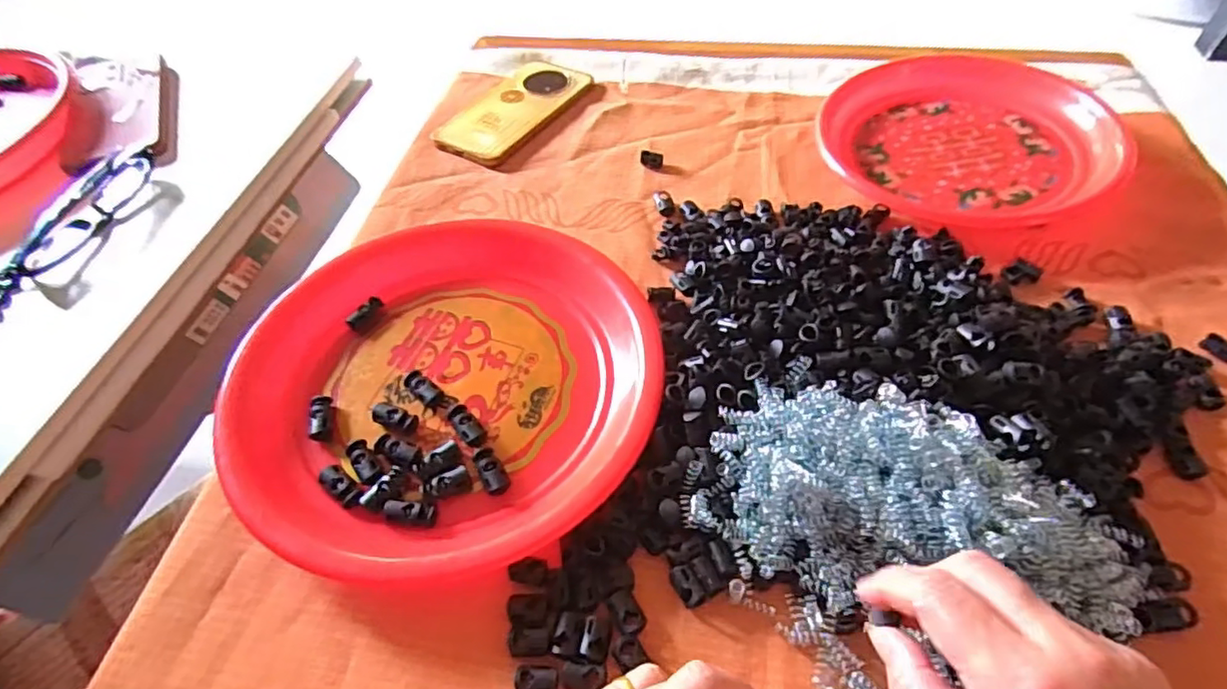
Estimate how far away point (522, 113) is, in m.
0.586
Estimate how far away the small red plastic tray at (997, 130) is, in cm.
51.7
